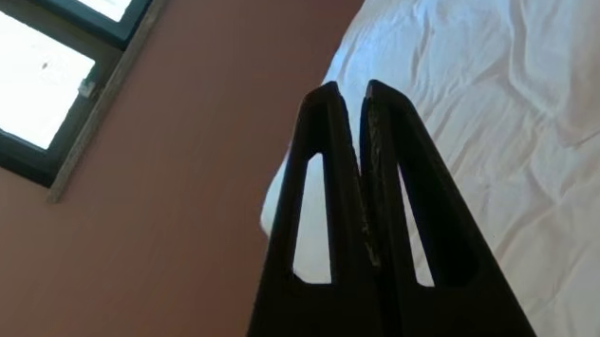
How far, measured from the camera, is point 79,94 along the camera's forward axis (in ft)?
7.316

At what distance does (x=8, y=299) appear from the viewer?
2251mm

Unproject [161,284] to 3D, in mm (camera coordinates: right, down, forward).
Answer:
(-537, 448, 2424)

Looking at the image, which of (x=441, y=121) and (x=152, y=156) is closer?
(x=441, y=121)

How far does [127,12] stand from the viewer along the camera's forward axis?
88.43 inches

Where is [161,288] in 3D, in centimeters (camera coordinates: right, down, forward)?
(-53.7, 46.3, 242.5)

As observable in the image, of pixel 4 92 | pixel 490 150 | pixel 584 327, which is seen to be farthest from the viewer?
pixel 4 92

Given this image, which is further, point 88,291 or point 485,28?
point 88,291

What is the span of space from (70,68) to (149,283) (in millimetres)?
866

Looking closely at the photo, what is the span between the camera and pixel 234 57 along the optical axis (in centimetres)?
240.0

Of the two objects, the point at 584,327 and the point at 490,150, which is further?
the point at 490,150

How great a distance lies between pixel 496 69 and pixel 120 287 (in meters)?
1.837

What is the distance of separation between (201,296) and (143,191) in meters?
0.486

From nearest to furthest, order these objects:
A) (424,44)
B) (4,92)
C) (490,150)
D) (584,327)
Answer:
(584,327) → (490,150) → (424,44) → (4,92)

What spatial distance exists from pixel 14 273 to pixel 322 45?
4.765 ft

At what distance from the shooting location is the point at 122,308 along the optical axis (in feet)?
7.834

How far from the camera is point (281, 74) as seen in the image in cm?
246.4

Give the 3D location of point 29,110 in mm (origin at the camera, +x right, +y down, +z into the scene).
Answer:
(-965, -209, 2188)

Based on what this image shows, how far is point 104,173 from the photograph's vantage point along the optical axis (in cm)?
230.7

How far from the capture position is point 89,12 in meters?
2.208

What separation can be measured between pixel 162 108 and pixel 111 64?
0.821ft

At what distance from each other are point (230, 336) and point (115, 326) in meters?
0.455

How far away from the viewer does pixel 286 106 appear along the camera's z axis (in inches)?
97.98
